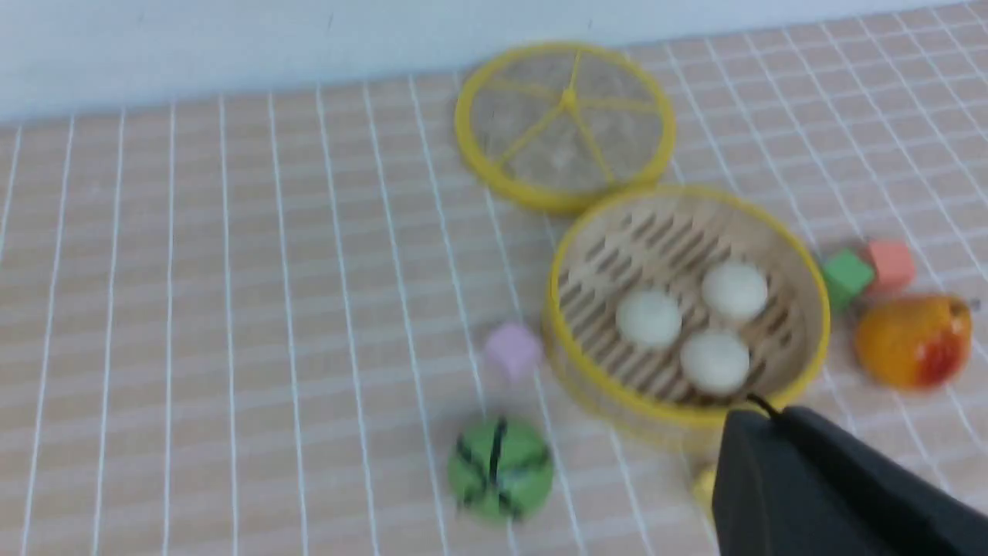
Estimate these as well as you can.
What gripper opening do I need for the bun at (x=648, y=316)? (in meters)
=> 0.051 m
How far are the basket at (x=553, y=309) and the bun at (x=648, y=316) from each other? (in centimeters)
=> 7.5 cm
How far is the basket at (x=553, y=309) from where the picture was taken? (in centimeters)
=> 52.6 cm
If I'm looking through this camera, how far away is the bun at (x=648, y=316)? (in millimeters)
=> 535 mm
